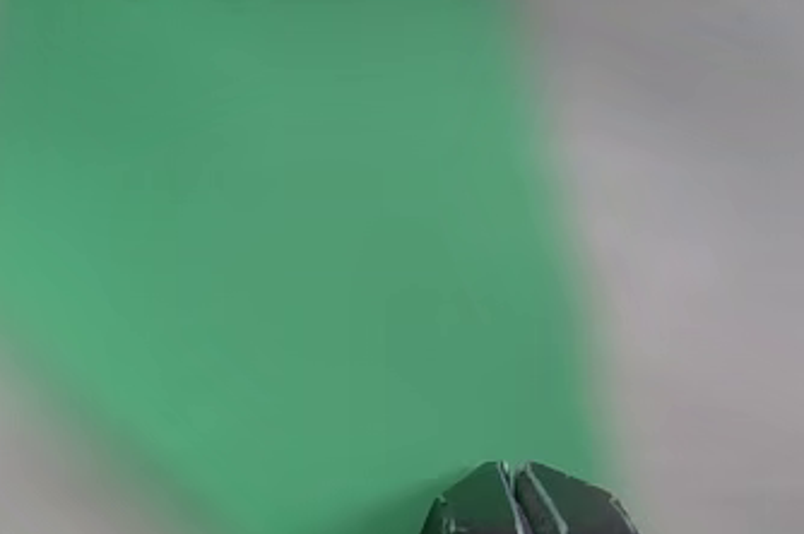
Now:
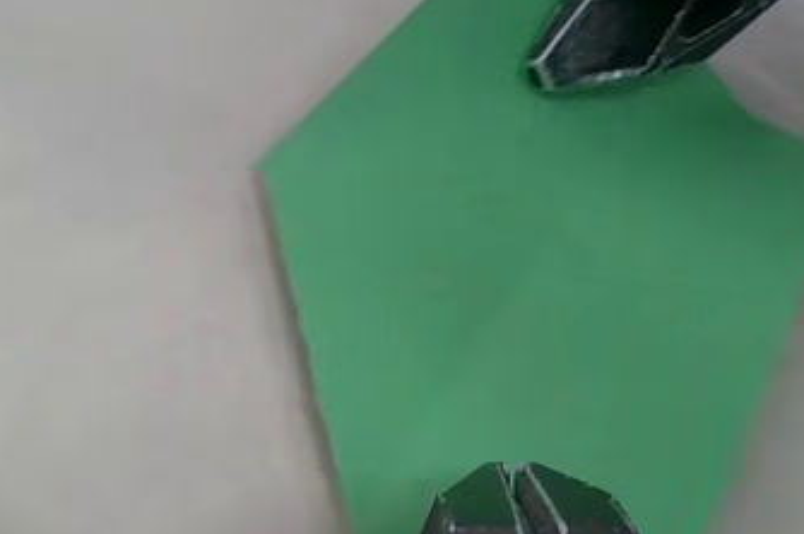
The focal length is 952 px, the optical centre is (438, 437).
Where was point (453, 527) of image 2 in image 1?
on the gripper
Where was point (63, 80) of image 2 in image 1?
out of view
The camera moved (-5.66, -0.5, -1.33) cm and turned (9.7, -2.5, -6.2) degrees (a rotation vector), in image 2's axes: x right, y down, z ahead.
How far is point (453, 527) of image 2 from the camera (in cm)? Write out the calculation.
Match in image 1: it moves with the camera, so can't triangulate
Depth ≈ 7.7 cm
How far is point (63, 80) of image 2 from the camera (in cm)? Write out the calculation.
Match in image 1: out of view, so can't triangulate
Depth ≈ 14.3 cm
